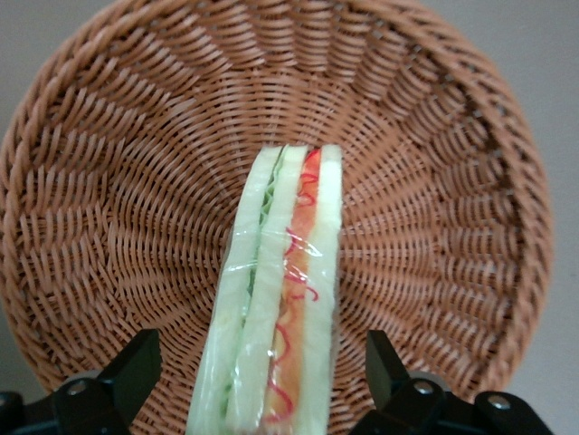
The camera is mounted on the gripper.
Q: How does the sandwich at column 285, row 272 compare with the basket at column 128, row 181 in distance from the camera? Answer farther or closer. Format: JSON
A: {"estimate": "closer"}
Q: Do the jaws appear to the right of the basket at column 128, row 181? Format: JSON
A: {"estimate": true}
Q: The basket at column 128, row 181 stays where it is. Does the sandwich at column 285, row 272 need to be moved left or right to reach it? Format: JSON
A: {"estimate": "left"}
